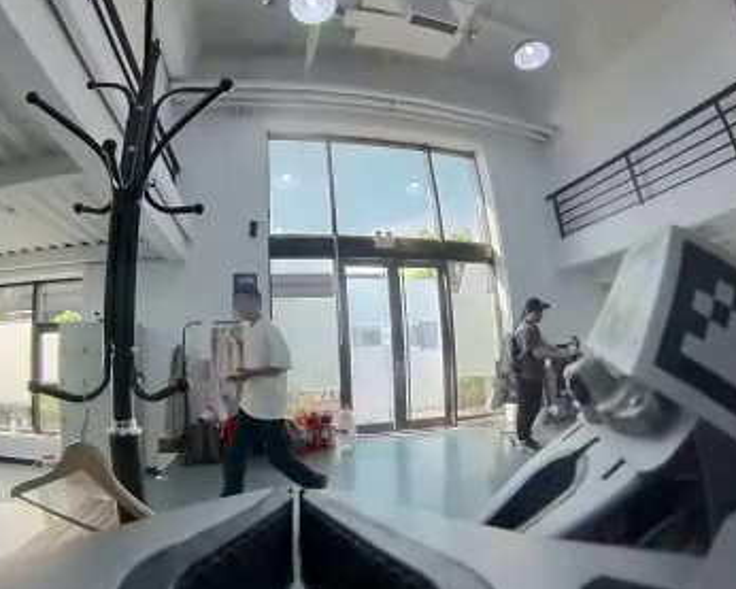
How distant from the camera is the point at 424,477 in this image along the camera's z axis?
2685mm

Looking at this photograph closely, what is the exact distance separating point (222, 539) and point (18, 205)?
155.50 inches

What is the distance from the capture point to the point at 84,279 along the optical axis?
304.2cm

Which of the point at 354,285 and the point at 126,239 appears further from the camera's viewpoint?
the point at 354,285

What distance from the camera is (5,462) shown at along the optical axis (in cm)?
207.8

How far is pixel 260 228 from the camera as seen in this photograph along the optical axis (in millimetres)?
3910

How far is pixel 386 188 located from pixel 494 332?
9.174 feet

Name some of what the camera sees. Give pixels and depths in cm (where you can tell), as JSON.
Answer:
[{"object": "coat rack", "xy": [122, 294], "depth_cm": 39.6}, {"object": "hanger", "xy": [77, 477]}]

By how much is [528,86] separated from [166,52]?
19.421ft

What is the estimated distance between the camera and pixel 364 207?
472.7 centimetres

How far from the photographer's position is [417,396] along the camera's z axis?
444.2 cm

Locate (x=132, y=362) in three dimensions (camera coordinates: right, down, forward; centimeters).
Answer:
(-35.0, 9.9, 39.2)

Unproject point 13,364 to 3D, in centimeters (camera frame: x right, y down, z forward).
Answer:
(-462.8, 83.6, 258.0)

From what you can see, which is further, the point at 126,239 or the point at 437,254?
the point at 437,254

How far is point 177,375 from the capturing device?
121.31 inches

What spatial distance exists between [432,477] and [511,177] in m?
5.02

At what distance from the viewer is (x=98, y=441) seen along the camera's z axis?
2.46 meters

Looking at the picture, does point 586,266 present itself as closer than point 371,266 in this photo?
No
